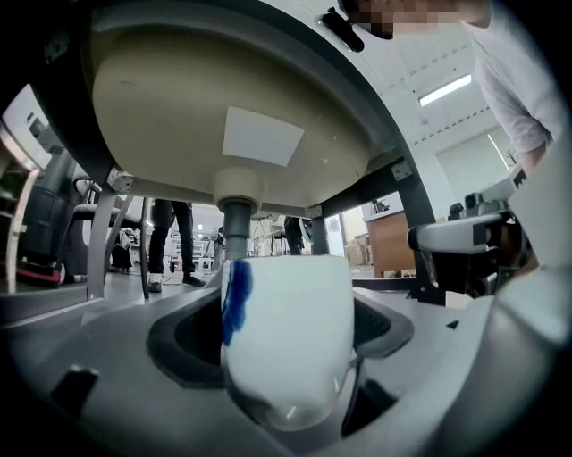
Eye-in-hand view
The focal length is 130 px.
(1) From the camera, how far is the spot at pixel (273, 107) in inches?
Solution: 4
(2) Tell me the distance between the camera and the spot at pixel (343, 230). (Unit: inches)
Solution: 172
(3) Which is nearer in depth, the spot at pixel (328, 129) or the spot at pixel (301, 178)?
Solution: spot at pixel (328, 129)
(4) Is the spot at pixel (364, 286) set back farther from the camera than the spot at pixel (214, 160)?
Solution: Yep
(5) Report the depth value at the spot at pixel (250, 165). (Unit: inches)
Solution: 6
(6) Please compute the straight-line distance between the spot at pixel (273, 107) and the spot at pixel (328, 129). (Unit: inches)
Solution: 3
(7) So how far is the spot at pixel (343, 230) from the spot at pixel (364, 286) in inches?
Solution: 173
